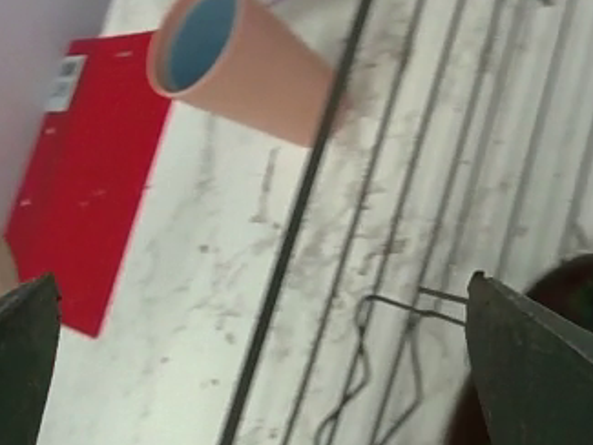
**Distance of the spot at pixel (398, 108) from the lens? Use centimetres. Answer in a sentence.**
From where the picture was taken, the spot at pixel (398, 108) is about 48.7 cm away.

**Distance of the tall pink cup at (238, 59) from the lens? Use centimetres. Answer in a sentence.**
From where the picture was taken, the tall pink cup at (238, 59) is about 42.7 cm away.

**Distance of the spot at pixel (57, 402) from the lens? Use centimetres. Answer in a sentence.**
From where the picture was taken, the spot at pixel (57, 402) is about 65.4 cm away.

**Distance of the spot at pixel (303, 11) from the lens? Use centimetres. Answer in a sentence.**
From where the picture was taken, the spot at pixel (303, 11) is about 58.3 cm away.

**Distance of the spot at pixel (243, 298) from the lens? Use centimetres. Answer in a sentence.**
From where the picture was taken, the spot at pixel (243, 298) is about 53.3 cm away.

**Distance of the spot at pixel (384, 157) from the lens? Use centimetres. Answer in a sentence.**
From where the picture was taken, the spot at pixel (384, 157) is about 48.4 cm away.

